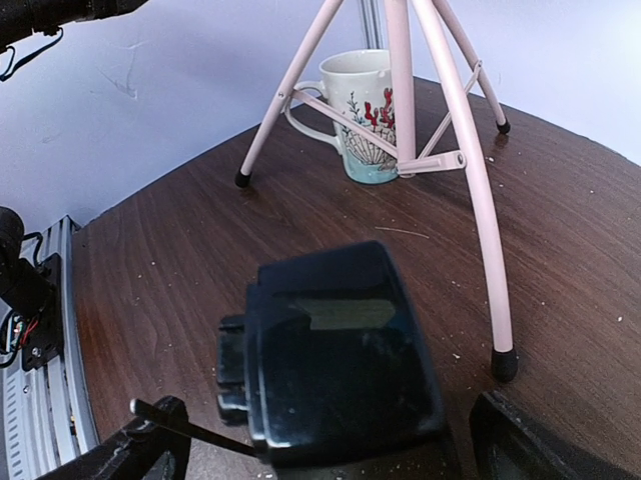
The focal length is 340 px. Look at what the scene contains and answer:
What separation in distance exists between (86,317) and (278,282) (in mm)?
386

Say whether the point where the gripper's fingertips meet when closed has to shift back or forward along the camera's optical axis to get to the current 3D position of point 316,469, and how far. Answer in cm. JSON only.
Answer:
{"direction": "back", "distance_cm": 5.4}

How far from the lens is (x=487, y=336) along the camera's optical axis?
23.8 centimetres

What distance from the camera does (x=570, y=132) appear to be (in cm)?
41.5

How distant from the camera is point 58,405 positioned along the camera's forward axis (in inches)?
9.48

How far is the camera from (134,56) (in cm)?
44.1

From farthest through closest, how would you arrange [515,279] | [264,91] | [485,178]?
[264,91] → [515,279] → [485,178]

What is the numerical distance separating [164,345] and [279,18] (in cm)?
58.7

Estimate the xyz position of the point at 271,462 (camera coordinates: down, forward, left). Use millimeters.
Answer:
(30, 38, 7)

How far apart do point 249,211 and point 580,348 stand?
0.368m

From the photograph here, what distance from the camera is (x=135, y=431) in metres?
0.067

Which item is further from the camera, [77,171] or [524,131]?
[77,171]

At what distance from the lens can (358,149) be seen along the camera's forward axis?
0.360 meters

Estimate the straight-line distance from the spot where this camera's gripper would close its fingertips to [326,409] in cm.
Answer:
6.1

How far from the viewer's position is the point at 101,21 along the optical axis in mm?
375

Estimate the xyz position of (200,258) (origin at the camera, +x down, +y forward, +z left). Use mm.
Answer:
(23, 354, 136)

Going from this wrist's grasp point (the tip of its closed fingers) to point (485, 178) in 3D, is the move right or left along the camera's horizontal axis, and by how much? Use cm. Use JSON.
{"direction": "right", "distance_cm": 9.5}

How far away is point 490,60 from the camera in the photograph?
1.592ft

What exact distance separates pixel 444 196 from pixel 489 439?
0.310 metres

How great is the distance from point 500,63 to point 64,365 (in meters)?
0.751

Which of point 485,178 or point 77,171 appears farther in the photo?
point 77,171

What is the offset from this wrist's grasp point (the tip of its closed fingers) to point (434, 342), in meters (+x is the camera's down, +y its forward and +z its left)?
(0.026, 0.152, -0.082)

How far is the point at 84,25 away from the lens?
0.361 meters

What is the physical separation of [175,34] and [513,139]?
554 millimetres

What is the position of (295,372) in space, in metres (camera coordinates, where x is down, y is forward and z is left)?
(0.019, 0.045, 0.004)

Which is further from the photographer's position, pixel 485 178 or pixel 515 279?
pixel 515 279

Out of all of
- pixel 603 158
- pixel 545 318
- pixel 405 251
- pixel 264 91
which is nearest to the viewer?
pixel 545 318
